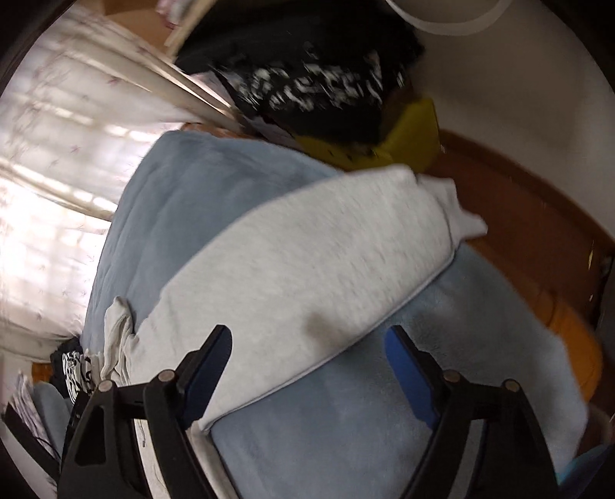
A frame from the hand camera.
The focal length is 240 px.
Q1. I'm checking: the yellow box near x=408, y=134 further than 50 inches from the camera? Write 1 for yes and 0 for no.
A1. 0

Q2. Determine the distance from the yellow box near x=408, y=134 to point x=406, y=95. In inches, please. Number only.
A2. 5.6

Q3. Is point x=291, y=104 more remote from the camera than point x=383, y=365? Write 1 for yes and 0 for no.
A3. 1

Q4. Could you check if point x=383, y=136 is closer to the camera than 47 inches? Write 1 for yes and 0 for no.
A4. 1

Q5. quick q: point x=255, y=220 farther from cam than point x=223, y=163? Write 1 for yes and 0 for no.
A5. 0

